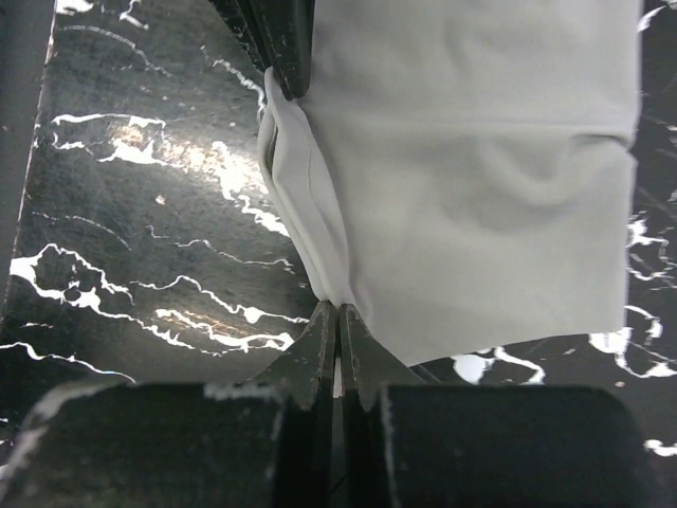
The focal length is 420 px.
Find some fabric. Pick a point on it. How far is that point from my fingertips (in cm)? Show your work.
Where the fingertips would meet: pixel (337, 312), depth ≈ 14.9 cm
Fabric: pixel (476, 180), depth ≈ 16.1 cm
Ahead = object depth - fingertip depth = 16.1 - 14.9 = 1.2 cm
Right of the fingertips ≈ 5.4 cm
Down from the fingertips ≈ -5.0 cm
Distance = √(ahead² + right² + down²) = √(1.2² + 5.4² + (-5.0)²) = 7.5 cm
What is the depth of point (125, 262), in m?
0.172
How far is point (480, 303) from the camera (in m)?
0.173
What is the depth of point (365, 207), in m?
0.165
